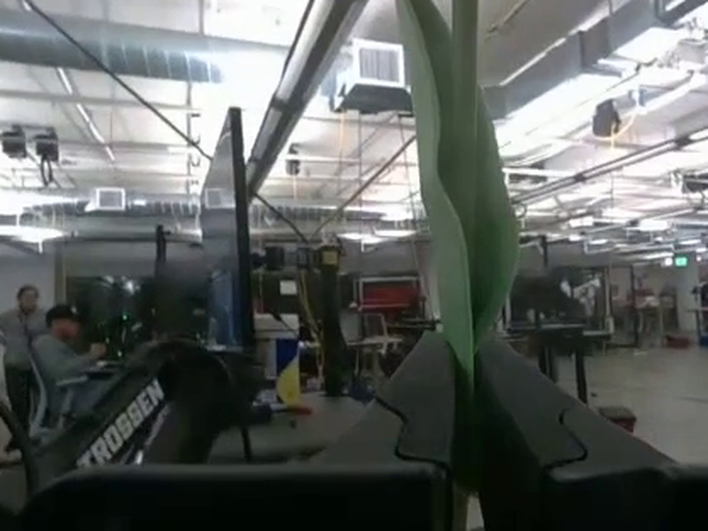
### Is point (685, 165) nearer than 1000cm to the camera or not? (Y/N)
Y

### Say the depth of point (264, 4). Tell me briefly.
About 332cm from the camera.

### Which is closer to the camera if you compare point (221, 416) and point (343, 195)? Answer in a sentence.
The closer one is point (221, 416).

### From this vantage point, how far off is point (148, 75)? Tell me briefly.
Roughly 330cm from the viewpoint.

### How far does point (284, 389) lie from the point of view of this shot? Tell me briefly.
Close to 127cm.

### Tell me the distance from the viewpoint to point (128, 450). Answer in a sentence.
It's about 44cm away.

